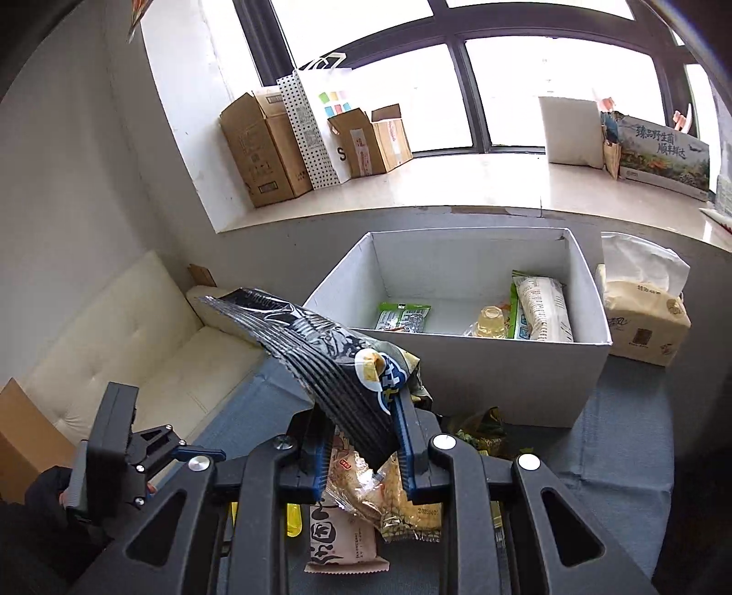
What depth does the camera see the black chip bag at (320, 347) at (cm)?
around 9.8 cm
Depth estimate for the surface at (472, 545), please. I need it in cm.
around 3.9 cm
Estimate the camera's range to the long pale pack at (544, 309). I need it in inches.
around 9.5 in
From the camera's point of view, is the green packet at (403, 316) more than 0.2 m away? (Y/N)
Y
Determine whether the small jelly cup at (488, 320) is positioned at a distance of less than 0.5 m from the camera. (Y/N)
Y
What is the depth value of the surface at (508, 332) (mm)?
around 313 mm
